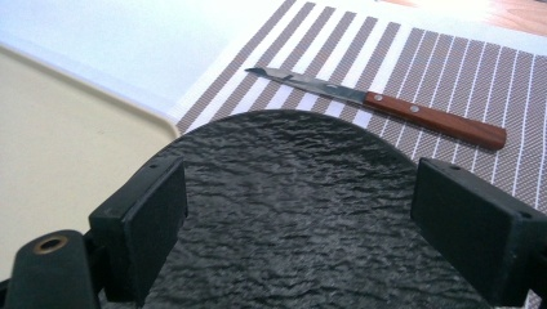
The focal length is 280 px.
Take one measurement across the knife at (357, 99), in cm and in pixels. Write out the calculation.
True span ≈ 20.2 cm
Opposite edges: (248, 69), (504, 141)
Span in the image = √((504 - 248)² + (141 - 69)²) = 266 px
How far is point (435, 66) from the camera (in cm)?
24.2
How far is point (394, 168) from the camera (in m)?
0.17
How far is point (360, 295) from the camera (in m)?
0.14
